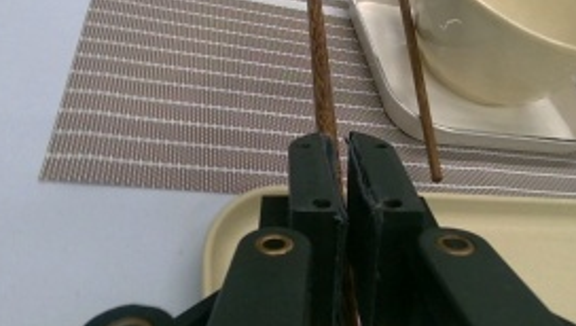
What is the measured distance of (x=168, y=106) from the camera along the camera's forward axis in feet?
0.707

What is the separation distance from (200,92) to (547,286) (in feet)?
0.610

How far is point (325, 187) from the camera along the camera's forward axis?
8.3 centimetres

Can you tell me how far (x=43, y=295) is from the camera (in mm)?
149

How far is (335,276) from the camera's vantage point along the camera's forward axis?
7.9cm

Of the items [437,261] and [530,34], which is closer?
[437,261]

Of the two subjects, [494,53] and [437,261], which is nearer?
[437,261]

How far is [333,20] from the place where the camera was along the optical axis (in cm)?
30.7

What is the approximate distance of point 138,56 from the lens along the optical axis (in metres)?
0.231

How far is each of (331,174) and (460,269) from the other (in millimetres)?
32

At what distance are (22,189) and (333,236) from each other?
0.141 meters

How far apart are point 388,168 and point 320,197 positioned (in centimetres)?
1.6

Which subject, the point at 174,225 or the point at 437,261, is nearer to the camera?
the point at 437,261

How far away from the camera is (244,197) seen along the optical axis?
17.8cm

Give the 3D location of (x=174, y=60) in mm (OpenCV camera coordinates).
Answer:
(-59, -54, 237)

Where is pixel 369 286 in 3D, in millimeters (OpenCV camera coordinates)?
(14, 21, 79)

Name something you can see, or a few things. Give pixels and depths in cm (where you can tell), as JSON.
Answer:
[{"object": "square white saucer", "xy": [519, 119], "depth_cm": 28.4}, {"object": "dark wooden chopstick", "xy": [320, 51]}]

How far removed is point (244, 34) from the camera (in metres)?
0.268
